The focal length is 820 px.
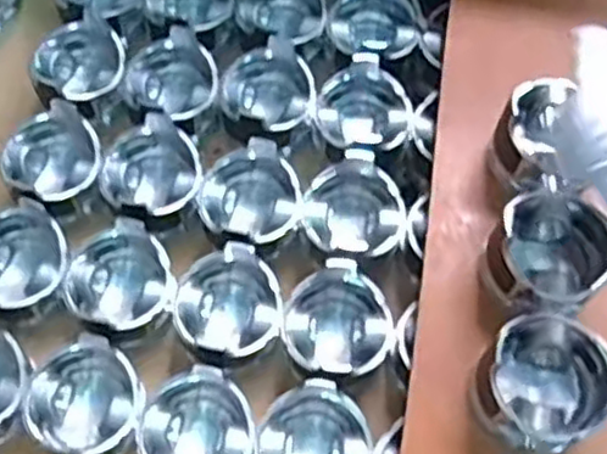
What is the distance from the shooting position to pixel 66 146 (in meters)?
0.739

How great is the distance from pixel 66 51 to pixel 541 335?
19.33 inches

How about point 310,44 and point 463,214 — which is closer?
point 463,214

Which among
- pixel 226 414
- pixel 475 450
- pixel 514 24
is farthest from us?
pixel 514 24

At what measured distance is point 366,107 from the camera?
0.766 meters

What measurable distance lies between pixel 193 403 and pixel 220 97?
10.72 inches

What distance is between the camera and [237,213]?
71.0 cm

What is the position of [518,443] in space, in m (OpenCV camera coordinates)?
(0.148, 0.149, 0.562)

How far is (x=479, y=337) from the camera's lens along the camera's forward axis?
61.3cm

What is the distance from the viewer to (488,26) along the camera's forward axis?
0.741 meters

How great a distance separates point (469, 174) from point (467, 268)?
0.276 ft

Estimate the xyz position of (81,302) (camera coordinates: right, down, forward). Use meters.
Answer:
(-0.182, 0.062, 0.660)

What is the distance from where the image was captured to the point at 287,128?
716 millimetres

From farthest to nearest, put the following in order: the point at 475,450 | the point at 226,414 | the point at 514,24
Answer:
the point at 514,24
the point at 226,414
the point at 475,450

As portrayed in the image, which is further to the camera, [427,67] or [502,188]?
[427,67]

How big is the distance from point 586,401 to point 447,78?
0.303 metres

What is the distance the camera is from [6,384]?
2.026 ft

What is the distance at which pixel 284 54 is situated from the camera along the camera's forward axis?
733 millimetres

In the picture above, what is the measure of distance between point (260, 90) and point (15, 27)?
0.282 meters

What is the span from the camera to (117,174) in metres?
0.700

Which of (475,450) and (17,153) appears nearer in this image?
(475,450)

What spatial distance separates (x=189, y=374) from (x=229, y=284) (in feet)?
0.330

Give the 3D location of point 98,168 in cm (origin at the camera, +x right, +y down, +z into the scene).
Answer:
(-17.6, -5.0, 69.5)
